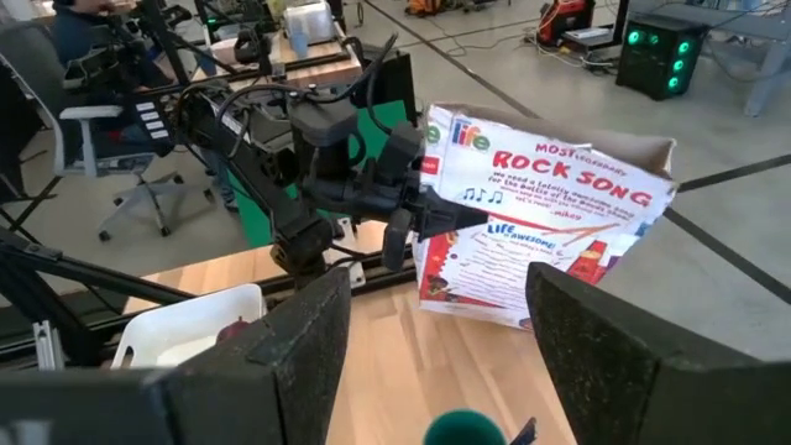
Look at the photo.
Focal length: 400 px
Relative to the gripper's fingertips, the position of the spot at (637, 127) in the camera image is higher.
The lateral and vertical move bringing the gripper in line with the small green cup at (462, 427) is 0.057 m to the right and 0.274 m down.
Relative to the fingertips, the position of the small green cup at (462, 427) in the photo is lower.
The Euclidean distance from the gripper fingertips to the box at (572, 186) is 0.311 m.
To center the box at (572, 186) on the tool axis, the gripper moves 0.155 m to the right and 0.044 m down.
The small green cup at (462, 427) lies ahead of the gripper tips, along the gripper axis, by 0.203 m.
